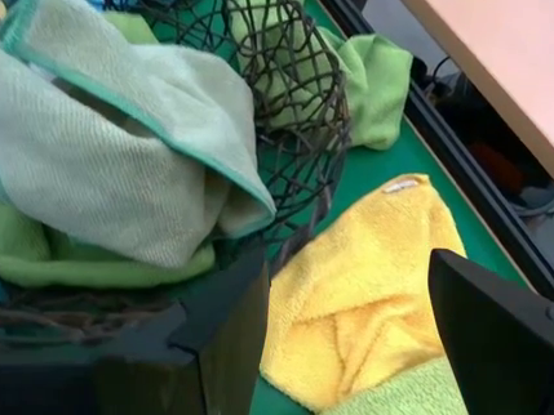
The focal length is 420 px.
From where this photo was taken, how far away is the yellow towel at x=350, y=295? Tell me briefly. Answer: The camera is separated from the yellow towel at x=350, y=295 by 312 mm.
From where this photo was taken, how far away is the surface at x=204, y=187? Tell me briefly. Answer: The surface at x=204, y=187 has a depth from the camera of 256 mm.
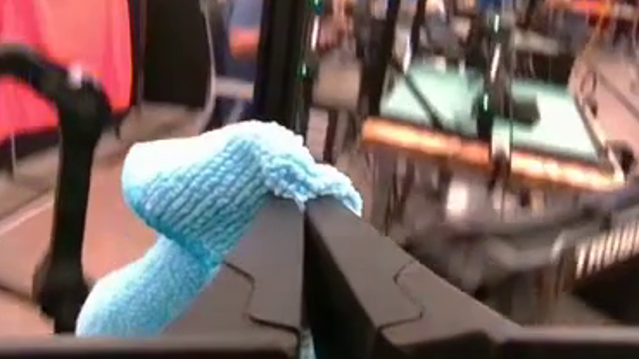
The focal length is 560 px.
From where this photo was taken, how far away is the blue towel at x=208, y=220? Tell me briefly. Answer: The camera is separated from the blue towel at x=208, y=220 by 112 mm.
From where this photo was taken, how far away is the surface at x=484, y=123? Tell me briefly. Answer: The surface at x=484, y=123 has a depth from the camera of 2117 mm.
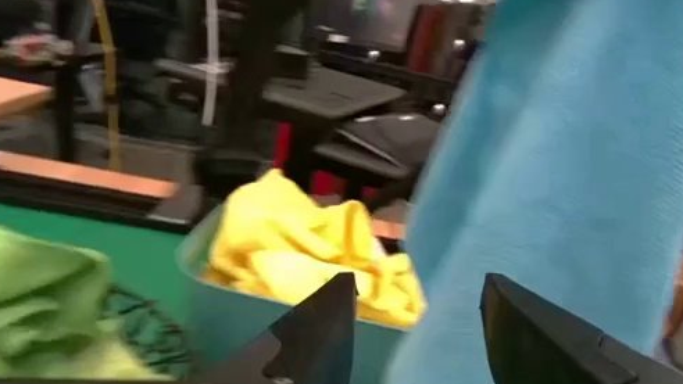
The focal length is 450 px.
From where this photo was taken, how far away is the hanging towel at x=571, y=169? Tell me briefly. Answer: The camera is separated from the hanging towel at x=571, y=169 by 137 mm.
From where this photo was taken, how far away is the surface at x=31, y=280? Tell me briefly. Answer: The surface at x=31, y=280 has a depth from the camera of 243 mm.
